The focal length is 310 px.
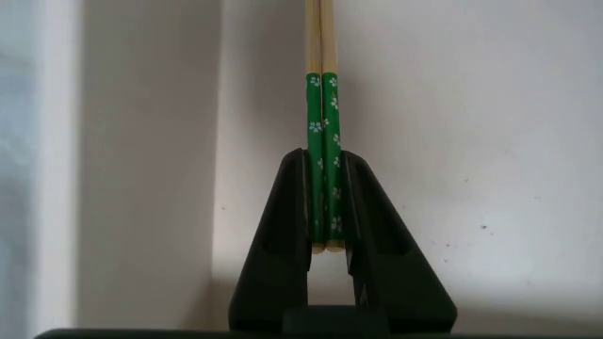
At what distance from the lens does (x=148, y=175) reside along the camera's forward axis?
169 mm

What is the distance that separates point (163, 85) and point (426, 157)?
0.187 meters

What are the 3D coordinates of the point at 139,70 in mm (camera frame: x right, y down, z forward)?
(-82, -51, 158)

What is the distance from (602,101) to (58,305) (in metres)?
0.336

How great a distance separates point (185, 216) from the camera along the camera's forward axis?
20.8 cm

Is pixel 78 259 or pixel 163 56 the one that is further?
pixel 163 56

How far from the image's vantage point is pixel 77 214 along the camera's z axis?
0.126 metres

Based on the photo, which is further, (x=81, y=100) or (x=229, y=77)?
(x=229, y=77)

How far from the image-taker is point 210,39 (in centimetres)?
23.1

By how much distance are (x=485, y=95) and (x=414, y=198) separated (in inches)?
3.61

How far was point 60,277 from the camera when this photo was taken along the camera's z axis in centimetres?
12.5

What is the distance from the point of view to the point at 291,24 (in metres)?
0.250

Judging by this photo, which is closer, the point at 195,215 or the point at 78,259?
the point at 78,259

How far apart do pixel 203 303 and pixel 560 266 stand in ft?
0.864

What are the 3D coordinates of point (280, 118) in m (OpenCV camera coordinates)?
(-0.016, -0.041, 0.250)

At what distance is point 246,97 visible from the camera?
0.250m

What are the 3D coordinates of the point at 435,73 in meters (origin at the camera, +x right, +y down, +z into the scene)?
(0.103, -0.072, 0.232)

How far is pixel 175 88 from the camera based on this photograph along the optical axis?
0.190 metres

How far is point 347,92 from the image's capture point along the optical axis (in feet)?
0.797

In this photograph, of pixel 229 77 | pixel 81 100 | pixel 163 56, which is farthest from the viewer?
pixel 229 77

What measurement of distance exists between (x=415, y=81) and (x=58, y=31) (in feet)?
0.711

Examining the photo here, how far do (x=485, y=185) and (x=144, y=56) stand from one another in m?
0.238

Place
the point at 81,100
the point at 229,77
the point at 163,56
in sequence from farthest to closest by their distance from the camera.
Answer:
the point at 229,77
the point at 163,56
the point at 81,100
